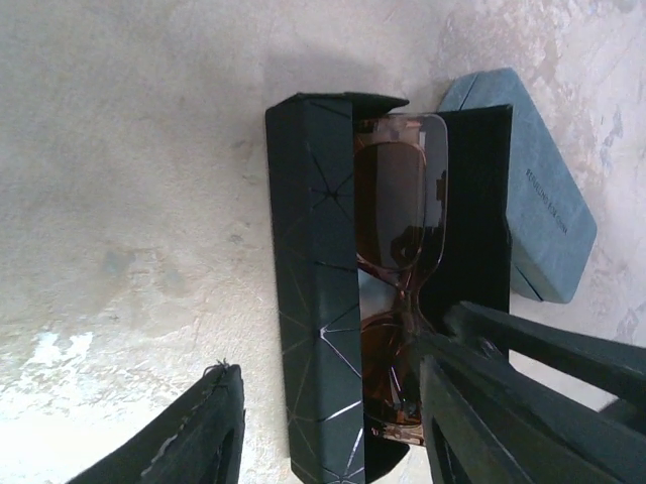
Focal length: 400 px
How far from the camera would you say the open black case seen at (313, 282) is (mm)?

145 mm

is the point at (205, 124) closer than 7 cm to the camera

no

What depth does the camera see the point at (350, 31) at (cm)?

17.4 cm

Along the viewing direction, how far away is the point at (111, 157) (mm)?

126 mm

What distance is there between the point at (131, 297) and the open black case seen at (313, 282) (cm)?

6.3 cm

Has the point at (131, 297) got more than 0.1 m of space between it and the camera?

yes

